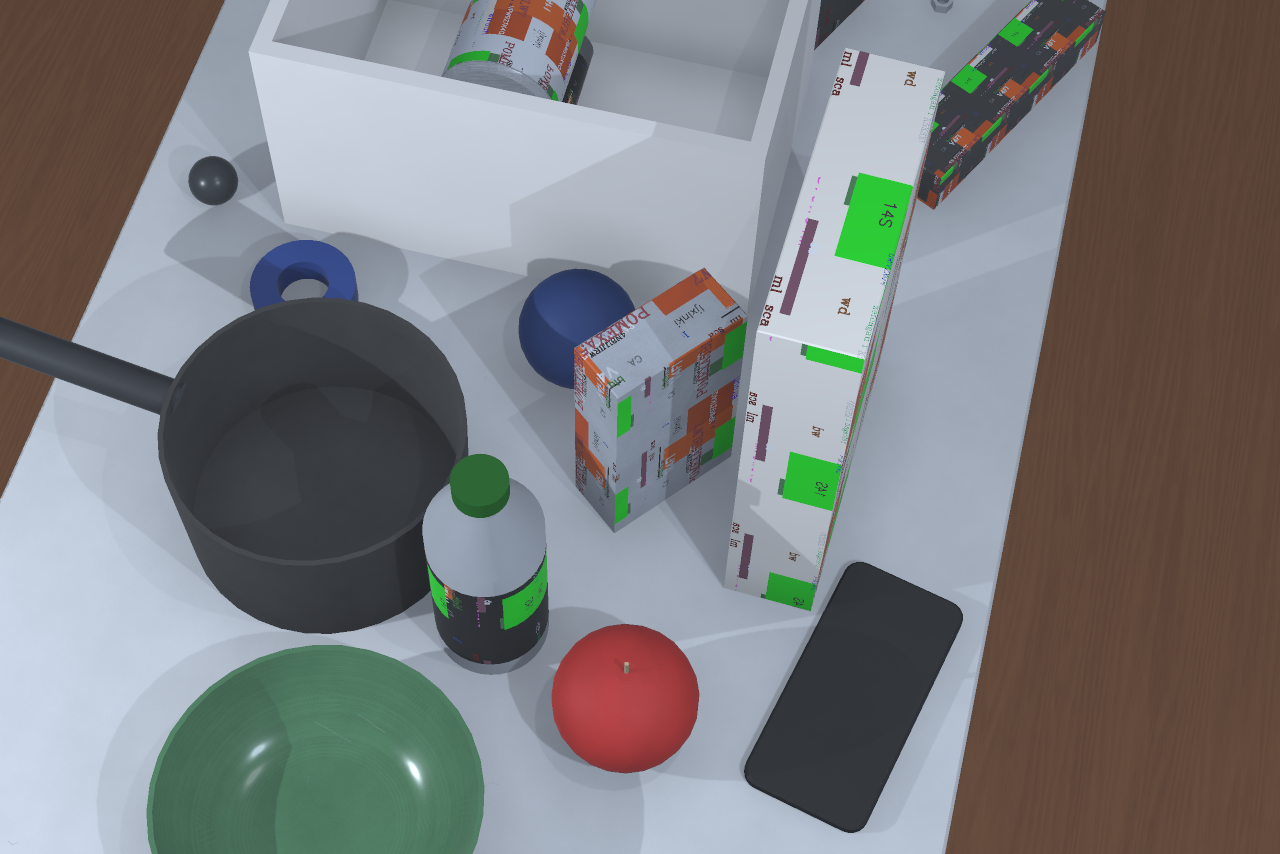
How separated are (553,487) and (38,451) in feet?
1.01

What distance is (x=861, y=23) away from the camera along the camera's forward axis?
1.47 metres

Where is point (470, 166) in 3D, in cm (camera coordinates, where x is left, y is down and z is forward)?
(10.0, -15.3, 127.7)

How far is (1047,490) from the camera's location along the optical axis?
2.14m

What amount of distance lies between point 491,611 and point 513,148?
0.28 m

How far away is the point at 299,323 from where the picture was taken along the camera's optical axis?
1.25 meters

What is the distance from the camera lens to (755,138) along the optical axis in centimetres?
121.0

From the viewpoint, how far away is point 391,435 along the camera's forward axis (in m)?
1.30

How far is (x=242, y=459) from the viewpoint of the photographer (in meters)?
1.29

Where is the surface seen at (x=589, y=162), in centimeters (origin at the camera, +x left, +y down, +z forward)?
(2.9, -15.1, 124.4)

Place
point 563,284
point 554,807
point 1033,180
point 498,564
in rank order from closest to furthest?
point 498,564
point 554,807
point 563,284
point 1033,180

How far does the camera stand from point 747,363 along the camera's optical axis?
4.384 ft

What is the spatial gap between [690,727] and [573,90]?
44.4 cm

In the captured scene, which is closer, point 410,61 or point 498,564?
point 498,564

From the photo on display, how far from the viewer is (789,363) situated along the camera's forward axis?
3.383 feet

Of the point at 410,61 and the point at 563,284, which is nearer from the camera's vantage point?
the point at 563,284

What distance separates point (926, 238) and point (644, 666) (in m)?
0.38
